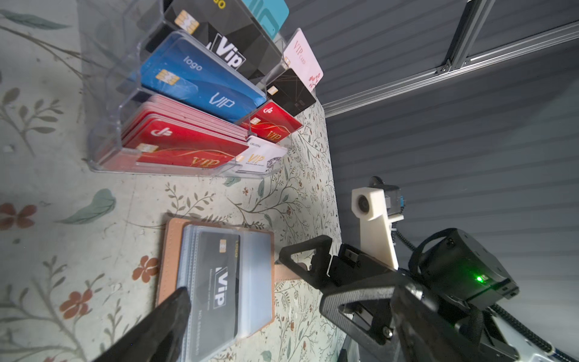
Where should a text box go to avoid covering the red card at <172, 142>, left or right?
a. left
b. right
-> b.
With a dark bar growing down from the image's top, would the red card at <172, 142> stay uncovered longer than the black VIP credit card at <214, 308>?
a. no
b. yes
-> a.
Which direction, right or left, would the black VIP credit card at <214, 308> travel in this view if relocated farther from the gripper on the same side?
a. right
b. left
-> b.
